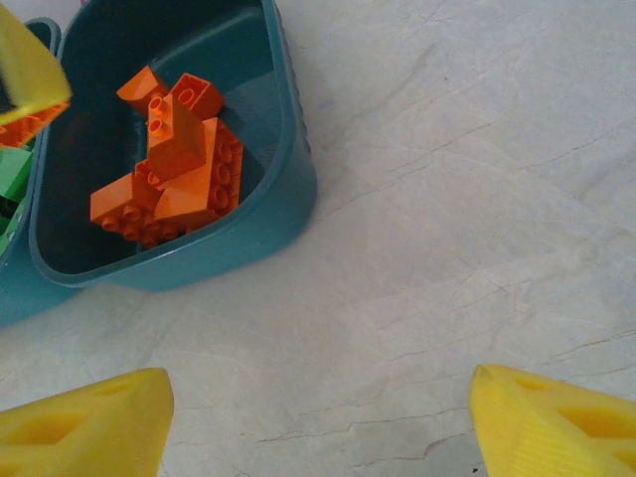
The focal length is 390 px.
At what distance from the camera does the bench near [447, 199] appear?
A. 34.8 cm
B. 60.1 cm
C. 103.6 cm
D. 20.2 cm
D
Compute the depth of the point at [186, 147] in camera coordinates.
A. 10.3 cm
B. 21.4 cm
B
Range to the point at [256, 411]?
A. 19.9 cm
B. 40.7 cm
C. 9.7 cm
A
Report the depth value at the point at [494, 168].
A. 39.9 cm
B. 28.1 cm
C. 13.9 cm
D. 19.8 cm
D
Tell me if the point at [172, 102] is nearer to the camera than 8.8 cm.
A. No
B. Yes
A
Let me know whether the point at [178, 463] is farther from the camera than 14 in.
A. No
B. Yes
A
